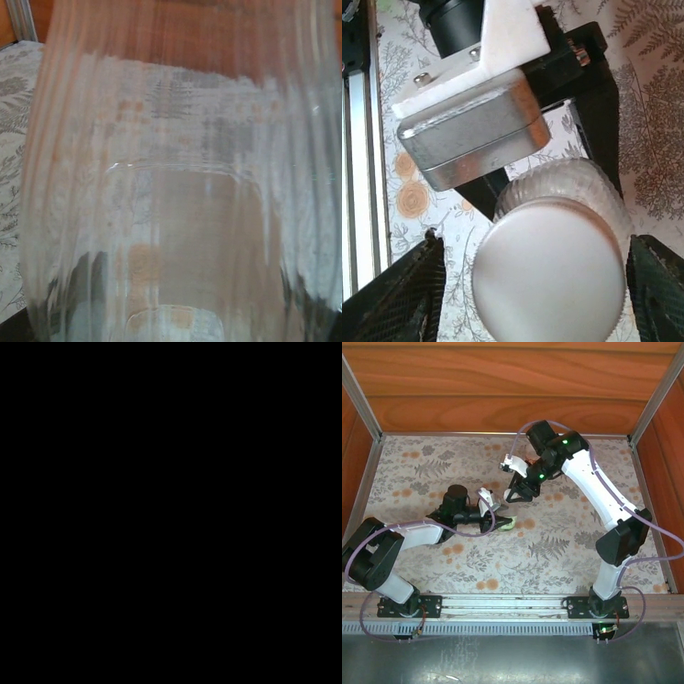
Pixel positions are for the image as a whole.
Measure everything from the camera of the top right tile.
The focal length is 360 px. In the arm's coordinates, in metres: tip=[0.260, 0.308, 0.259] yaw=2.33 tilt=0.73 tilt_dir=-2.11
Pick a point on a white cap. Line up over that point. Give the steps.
White cap: pixel (546, 274)
Spot straight below the gripper: (536, 254)
Offset right in the image ≈ 0.004 m
Offset up in the image ≈ -0.004 m
Image right, in the arm's axes = (cos(yaw), sin(yaw)) = (cos(2.33), sin(2.33)) = (-0.688, 0.725)
Image up, in the arm's axes = (-sin(yaw), cos(yaw)) = (-0.725, -0.688)
Move = offset right × image right + offset up × image up = 0.004 × (-0.688, 0.725) + (-0.004) × (-0.725, -0.688) = (0.000, 0.006) m
Target = tip + move = (0.260, 0.308) + (0.000, 0.006) = (0.260, 0.314) m
Length of the move = √(0.000² + 0.006²) = 0.006 m
Lined up before the move (within 0.02 m)? 0.006 < 0.02, so yes
